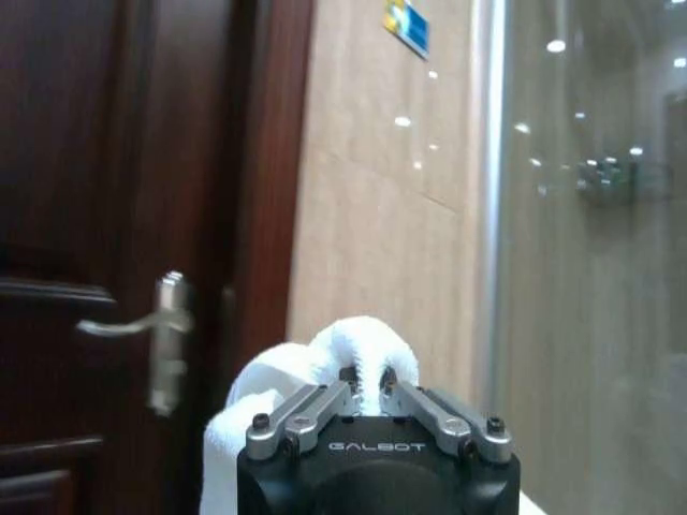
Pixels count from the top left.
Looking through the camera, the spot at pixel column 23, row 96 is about 40 centimeters away.
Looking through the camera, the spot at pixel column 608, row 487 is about 63 centimeters away.
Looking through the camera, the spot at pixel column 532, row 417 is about 73 centimeters away.
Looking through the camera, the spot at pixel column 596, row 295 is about 68 centimeters away.
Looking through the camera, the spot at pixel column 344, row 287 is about 57 centimeters away.
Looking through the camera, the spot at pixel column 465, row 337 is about 81 centimeters away.
